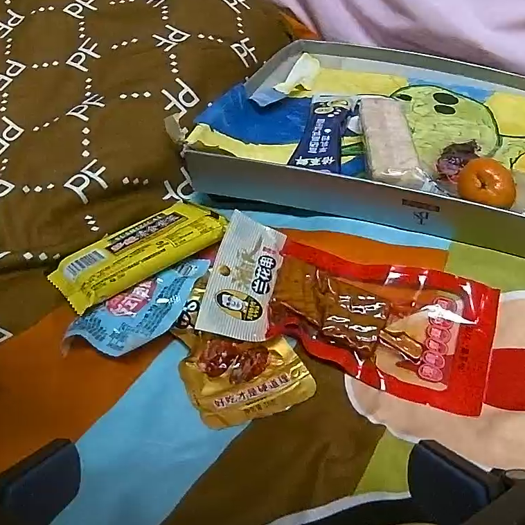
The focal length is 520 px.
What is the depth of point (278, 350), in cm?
27.5
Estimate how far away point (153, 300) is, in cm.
28.6
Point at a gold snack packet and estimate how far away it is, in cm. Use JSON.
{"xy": [122, 260], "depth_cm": 28.9}
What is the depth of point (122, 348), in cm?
26.1
